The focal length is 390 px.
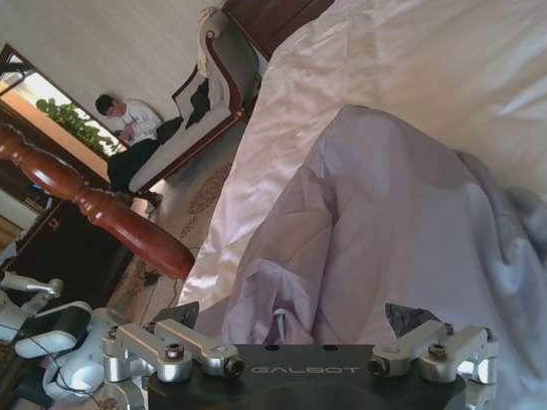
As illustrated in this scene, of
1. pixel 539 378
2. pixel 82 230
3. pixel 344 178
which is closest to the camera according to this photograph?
pixel 539 378

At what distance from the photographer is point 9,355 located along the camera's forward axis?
10.313 ft

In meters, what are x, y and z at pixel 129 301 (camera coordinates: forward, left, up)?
(2.927, 1.085, -0.731)

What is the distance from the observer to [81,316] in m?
2.29

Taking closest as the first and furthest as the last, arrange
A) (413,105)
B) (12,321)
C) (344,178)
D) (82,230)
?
(344,178) → (413,105) → (12,321) → (82,230)

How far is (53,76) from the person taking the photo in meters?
4.27

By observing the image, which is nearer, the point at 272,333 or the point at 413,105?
the point at 272,333

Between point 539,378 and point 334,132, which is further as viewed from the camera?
point 334,132

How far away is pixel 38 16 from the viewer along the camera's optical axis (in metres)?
3.85

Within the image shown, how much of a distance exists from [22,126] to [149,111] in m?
1.71

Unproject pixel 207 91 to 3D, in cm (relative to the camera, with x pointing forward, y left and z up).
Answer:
(358.0, 59.2, 101.7)

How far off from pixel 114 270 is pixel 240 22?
2.37 meters

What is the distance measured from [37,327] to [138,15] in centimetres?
285.2

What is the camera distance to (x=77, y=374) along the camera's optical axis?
2.20m

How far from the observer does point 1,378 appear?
3003mm

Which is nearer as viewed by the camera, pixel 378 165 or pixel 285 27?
pixel 378 165

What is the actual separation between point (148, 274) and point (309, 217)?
2785 millimetres

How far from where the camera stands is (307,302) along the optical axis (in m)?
0.41

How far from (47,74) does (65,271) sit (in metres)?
2.37

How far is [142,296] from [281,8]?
93.70 inches

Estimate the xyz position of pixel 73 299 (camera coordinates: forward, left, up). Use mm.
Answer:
(3065, 1576, -752)

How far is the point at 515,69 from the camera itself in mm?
552

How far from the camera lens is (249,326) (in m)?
0.44
